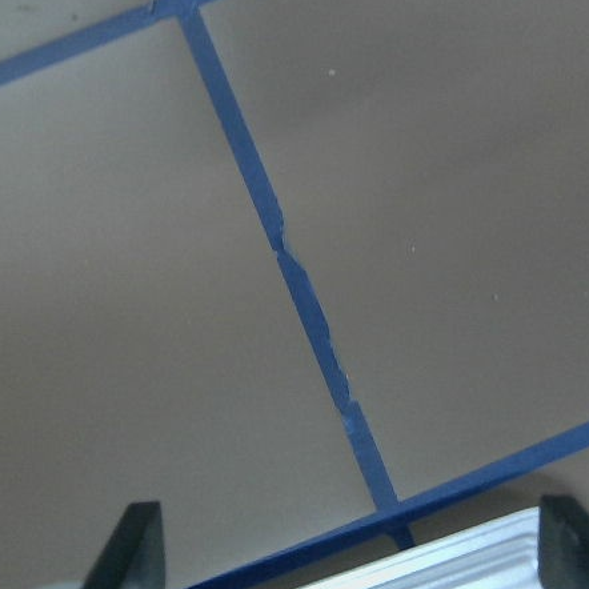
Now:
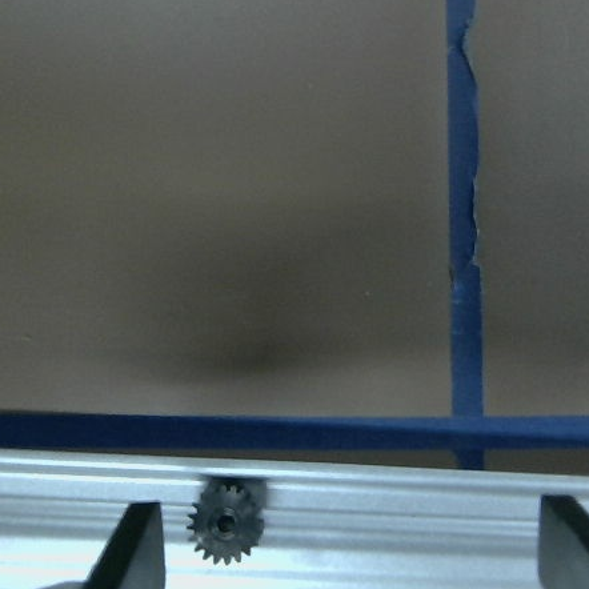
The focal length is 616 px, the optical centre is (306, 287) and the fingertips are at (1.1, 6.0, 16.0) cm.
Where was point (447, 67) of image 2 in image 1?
[279, 267]
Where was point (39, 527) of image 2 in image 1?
out of view
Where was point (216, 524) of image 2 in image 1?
out of view
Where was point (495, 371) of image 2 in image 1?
[394, 467]
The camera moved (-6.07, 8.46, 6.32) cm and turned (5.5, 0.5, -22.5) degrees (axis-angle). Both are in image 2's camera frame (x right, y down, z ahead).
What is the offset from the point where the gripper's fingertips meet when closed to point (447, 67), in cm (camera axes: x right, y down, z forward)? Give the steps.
Match in image 1: (279, 267)
Lens distortion: small
Corrected for the turn = (279, 267) rotated by (-5.5, -0.5, 22.5) degrees = (272, 315)
Disparity in y = 315 - 67 = 248 px
Pixels from centre = 315 - 287 = 28 px
Depth = (focal length * move down - pixels from centre * move ahead) / disparity = (616 * 8.46 - 28 * 6.32) / 248 = (5211.36 - 176.96) / 248 = 5034.4 / 248 = 20.3 cm
Right of the camera = (x - centre x) * depth / focal length = (447 - 306) * 20.3 / 616 = 4.6 cm
Down from the camera = (y - centre y) * depth / focal length = (67 - 287) * 20.3 / 616 = -7.2 cm
Offset = (right, down, depth) - fingertips = (4.6, -7.2, 20.3) - (1.1, 6.0, 16.0) = (3.5, -13.2, 4.3) cm
Between the fingers? no
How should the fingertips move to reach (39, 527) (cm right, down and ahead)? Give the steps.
Match in image 1: out of view, so can't triangulate
Depth by eye ≈ 18.2 cm
Right of the camera = (x - centre x) * depth / focal length = (39 - 306) * 18.2 / 616 = -7.9 cm
Down from the camera = (y - centre y) * depth / focal length = (527 - 287) * 18.2 / 616 = 7.1 cm
Offset = (right, down, depth) - fingertips = (-7.9, 7.1, 18.2) - (1.1, 6.0, 16.0) = (-9.0, 1.1, 2.2) cm
Between the fingers? no
